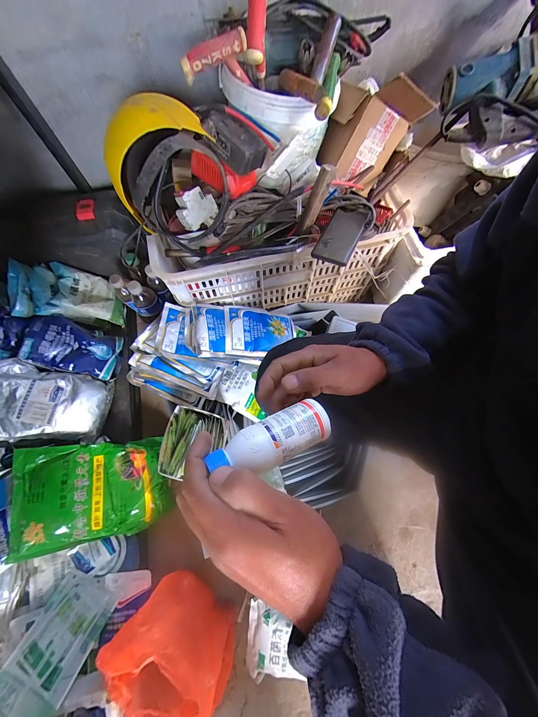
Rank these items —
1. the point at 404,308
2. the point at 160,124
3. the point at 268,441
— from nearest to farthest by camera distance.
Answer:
the point at 268,441
the point at 404,308
the point at 160,124

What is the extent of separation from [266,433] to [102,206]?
0.774 metres

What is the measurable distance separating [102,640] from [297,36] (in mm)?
1209

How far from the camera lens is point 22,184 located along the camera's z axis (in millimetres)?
698

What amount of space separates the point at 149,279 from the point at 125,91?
0.412m

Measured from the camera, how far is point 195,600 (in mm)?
584

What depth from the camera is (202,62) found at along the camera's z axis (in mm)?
429

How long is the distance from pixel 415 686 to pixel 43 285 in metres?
0.961

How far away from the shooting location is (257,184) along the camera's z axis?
0.603 m

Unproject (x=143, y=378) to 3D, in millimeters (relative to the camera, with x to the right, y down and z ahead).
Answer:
(-309, 48, 652)

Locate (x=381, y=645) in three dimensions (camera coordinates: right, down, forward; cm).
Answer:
(6.2, 15.9, 14.7)

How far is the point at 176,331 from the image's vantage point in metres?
0.644

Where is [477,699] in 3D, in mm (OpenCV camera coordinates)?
(113, 184, 143)

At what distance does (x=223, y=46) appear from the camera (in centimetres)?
41.3

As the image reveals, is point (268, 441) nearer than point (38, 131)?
Yes

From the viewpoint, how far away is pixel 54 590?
582 millimetres

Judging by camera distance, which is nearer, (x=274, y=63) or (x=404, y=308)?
(x=404, y=308)

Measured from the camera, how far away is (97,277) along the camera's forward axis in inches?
30.63

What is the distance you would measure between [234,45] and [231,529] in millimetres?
650

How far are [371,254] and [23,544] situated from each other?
3.300 feet

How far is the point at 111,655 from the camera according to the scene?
1.525 ft

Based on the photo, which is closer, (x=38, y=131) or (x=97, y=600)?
(x=97, y=600)

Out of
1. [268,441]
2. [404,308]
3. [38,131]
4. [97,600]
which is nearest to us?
[268,441]
